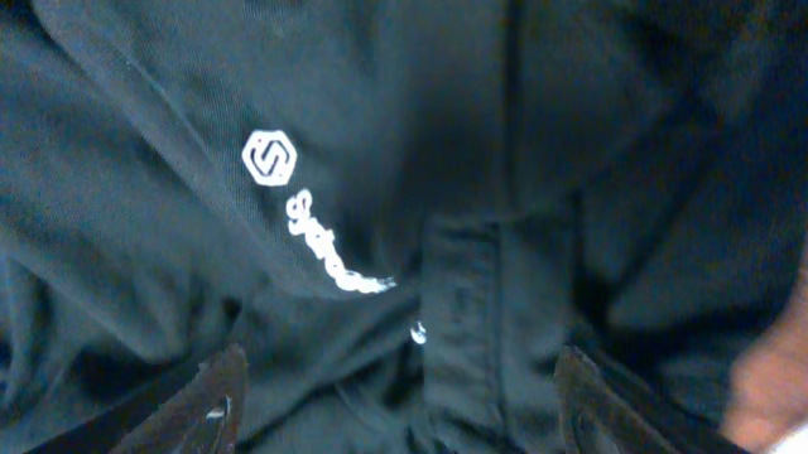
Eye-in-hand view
The gap from the gripper tips to the white logo at [268, 153] is around 4.2 inches.
The gap from the gripper tips to the black garment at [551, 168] is around 4.2 inches.
